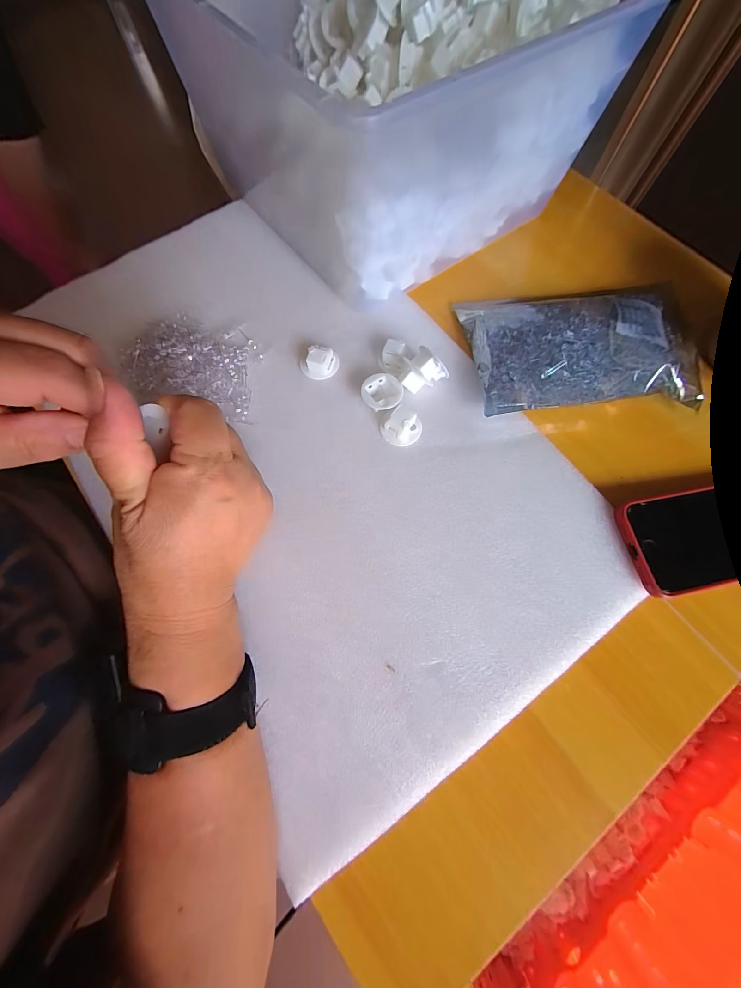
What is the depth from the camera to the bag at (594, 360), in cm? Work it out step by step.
Edge pixels: (472, 358), (696, 348)
Actual size parallel to the image plane ~ 18.9 cm
Size in the image = sqrt((696 - 472)**2 + (358 - 348)**2) = 224 px
Focal length ~ 340 px
Distance from the camera = focal length * actual size / size in the image = 340 * 18.9 / 224 = 28.7 cm
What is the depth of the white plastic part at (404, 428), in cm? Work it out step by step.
Edge pixels: (387, 442), (416, 413)
Actual size parallel to the image plane ~ 3.3 cm
Size in the image = sqrt((416 - 387)**2 + (442 - 413)**2) = 41 px
Distance from the camera = focal length * actual size / size in the image = 340 * 3.3 / 41 = 27.4 cm
